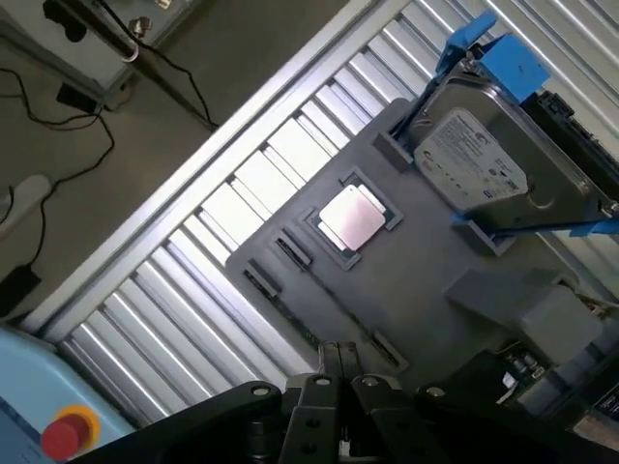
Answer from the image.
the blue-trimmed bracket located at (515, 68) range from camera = 16.0 centimetres
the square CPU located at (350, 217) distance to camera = 30.1 centimetres
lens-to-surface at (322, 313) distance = 31.4 centimetres
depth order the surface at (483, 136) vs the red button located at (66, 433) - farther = The red button located at (66, 433)
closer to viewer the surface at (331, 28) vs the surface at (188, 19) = The surface at (331, 28)
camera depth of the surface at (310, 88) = 32.4 centimetres
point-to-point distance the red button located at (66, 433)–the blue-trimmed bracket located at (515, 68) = 35.7 centimetres
